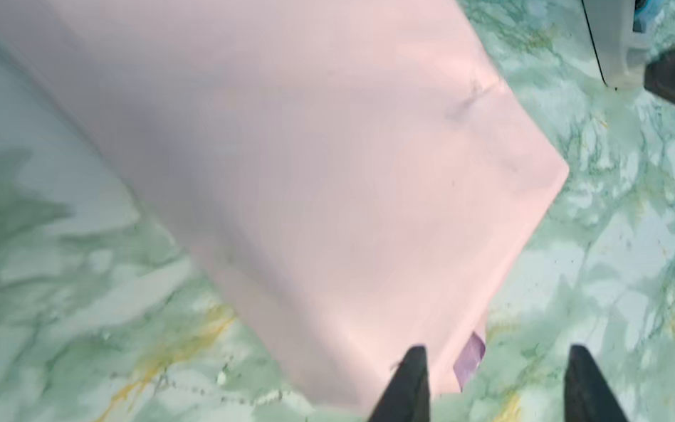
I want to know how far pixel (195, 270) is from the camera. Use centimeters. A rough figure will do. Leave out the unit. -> 25
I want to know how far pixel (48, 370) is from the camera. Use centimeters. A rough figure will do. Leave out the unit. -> 23
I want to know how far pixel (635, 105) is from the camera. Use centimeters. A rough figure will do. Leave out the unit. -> 39
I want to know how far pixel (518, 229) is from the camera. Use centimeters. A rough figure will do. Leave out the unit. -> 21
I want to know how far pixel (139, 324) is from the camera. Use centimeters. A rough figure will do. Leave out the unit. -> 24
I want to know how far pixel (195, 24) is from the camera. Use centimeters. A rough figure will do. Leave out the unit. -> 18
